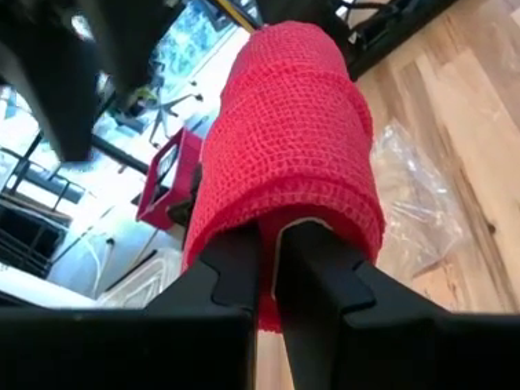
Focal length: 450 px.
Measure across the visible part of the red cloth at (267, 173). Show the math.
Real size ≈ 4.3 cm
Opposite edges: (203, 162), (375, 192)
Size in pixels = √((375 - 203)² + (192 - 162)²) = 175 px
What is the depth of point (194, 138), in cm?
287.4
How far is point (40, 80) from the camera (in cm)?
18.2
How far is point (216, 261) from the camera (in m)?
0.073
